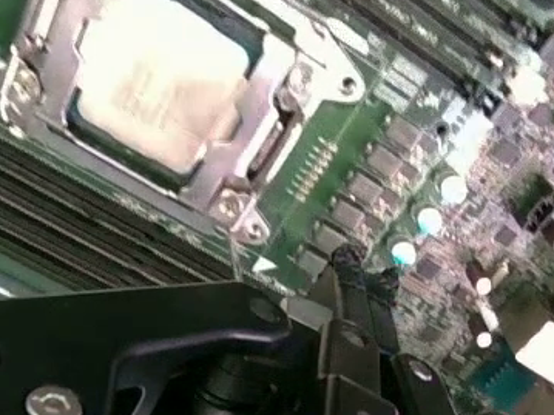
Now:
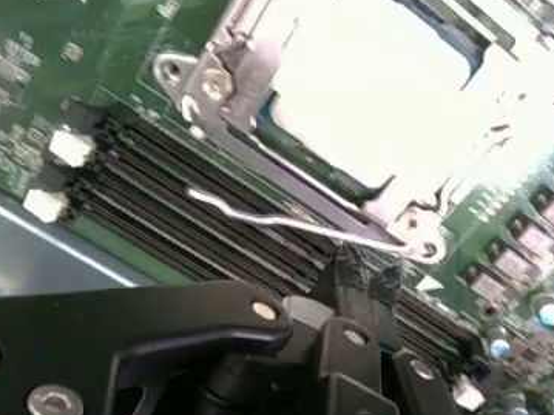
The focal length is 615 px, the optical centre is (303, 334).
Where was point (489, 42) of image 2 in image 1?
[265, 32]
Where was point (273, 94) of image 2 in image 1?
[78, 91]
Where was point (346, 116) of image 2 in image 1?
[147, 108]
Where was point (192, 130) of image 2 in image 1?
[13, 129]
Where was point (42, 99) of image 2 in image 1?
out of view
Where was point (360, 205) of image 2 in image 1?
[177, 192]
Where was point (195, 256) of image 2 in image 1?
[39, 250]
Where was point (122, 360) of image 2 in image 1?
on the gripper
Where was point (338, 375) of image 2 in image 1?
on the gripper
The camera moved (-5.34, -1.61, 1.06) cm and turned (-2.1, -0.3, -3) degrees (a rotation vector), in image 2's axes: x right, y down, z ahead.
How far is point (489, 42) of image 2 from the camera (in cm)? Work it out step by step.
In image 1: (265, 32)
Lens distortion: small
Without the rotation = (265, 32) rotated by (2.1, 0.3, 3) degrees = (284, 2)
Parallax in x = 284 - 489 = -205 px
Pixels from centre = 284 - 303 = -19 px
Depth = (focal length × move right - pixels from centre × move ahead) / parallax = (615 × (-5.34) - (-19) × 1.06) / (-205) = (-3284.1 - (-20.14)) / (-205) = -3263.96 / (-205) = 15.9 cm
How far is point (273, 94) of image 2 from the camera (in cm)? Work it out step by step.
In image 1: (78, 91)
Lens distortion: small
Without the rotation = (78, 91) rotated by (2.1, 0.3, 3) degrees = (92, 53)
Parallax in x = 92 - 273 = -181 px
Pixels from centre = 92 - 303 = -211 px
Depth = (focal length × move right - pixels from centre × move ahead) / parallax = (615 × (-5.34) - (-211) × 1.06) / (-181) = (-3284.1 - (-223.66)) / (-181) = -3060.44 / (-181) = 16.9 cm
